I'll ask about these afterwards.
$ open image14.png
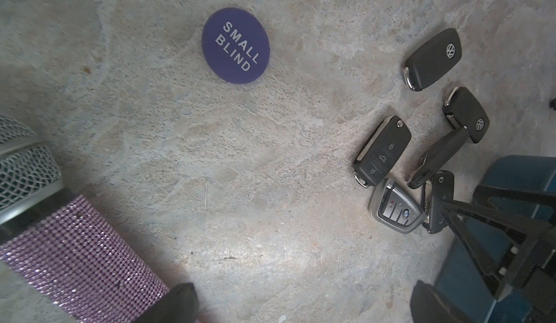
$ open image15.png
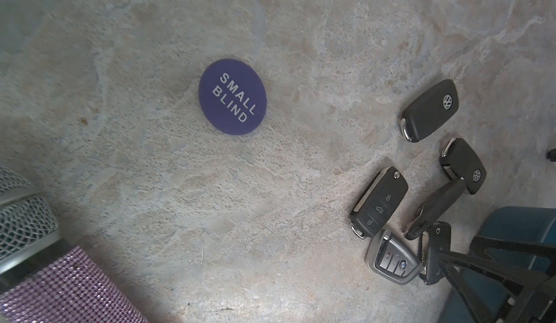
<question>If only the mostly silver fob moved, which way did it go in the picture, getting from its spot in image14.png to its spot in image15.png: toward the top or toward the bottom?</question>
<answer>toward the bottom</answer>
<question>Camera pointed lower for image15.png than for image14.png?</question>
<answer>no</answer>
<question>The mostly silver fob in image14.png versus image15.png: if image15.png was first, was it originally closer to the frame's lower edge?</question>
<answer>yes</answer>
